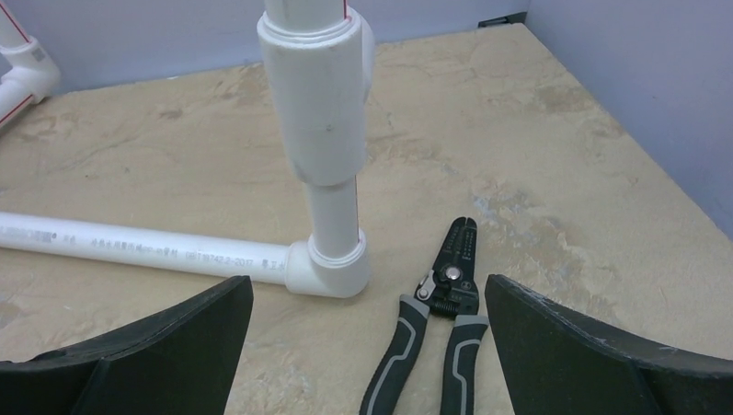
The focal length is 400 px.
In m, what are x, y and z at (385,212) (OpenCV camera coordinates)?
(0.015, 0.004, 0.301)

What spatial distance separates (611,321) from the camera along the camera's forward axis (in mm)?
236

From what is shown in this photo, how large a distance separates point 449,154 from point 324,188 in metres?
0.193

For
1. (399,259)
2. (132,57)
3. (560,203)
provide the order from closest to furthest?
(399,259)
(560,203)
(132,57)

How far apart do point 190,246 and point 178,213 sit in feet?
0.218

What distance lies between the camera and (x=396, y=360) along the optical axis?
21.8 cm

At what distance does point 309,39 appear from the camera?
0.394 ft

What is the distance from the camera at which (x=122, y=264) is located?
283 mm

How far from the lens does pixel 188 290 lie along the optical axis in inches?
10.47

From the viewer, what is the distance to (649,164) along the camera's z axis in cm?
31.7

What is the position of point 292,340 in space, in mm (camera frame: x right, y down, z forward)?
(-45, 81, 240)

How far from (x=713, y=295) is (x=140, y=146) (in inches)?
17.94

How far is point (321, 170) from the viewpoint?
0.159 metres

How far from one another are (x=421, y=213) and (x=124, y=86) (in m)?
0.357

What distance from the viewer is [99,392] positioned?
0.064 m

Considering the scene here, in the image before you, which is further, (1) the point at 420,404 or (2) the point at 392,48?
(2) the point at 392,48

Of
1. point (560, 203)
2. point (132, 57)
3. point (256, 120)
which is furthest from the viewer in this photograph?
point (132, 57)

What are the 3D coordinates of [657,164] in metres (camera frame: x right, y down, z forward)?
(0.235, -0.035, 0.317)

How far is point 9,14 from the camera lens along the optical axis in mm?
382

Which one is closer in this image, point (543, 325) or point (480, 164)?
point (543, 325)

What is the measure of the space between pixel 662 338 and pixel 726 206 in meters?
0.138

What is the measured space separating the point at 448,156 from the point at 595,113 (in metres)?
0.150

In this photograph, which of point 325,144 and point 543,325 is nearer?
point 543,325
